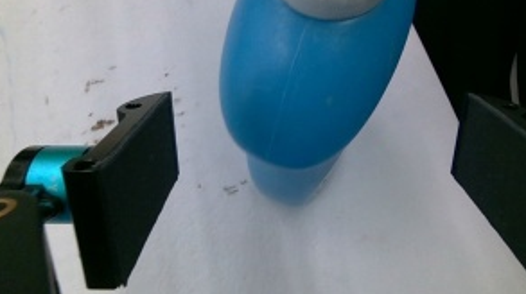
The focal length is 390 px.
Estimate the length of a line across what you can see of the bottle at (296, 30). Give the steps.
Real size ~ 4.8 cm
Opposite edges: (236, 7), (394, 70)
Size in the image = sqrt((394 - 236)**2 + (70 - 7)**2) = 170 px
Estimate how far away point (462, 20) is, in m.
0.367
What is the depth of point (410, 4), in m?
0.108
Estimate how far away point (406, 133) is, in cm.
26.8
